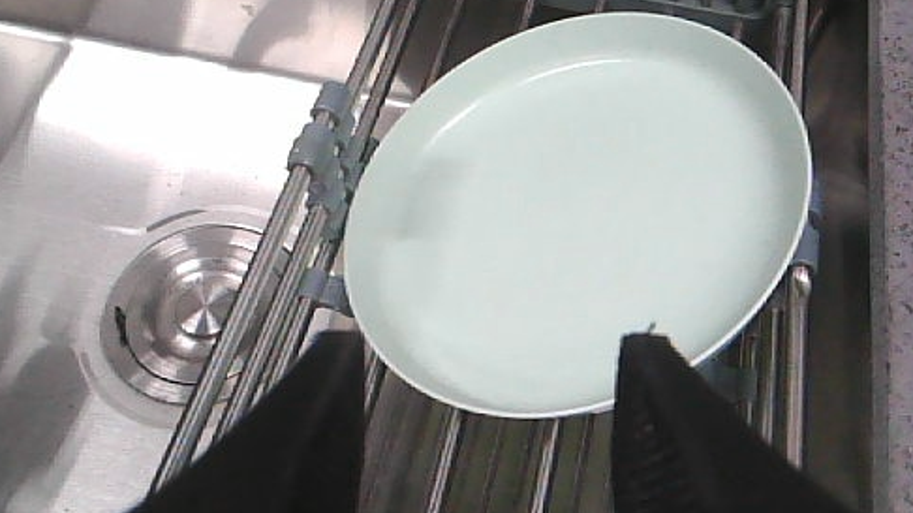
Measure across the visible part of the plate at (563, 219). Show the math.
True size ≈ 17.4 cm
Edges: (358, 322), (794, 104)
Size in the image = √((794 - 358)² + (322 - 104)²) = 487 px
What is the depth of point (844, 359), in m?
0.299
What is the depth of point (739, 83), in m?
0.360
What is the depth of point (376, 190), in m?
0.372
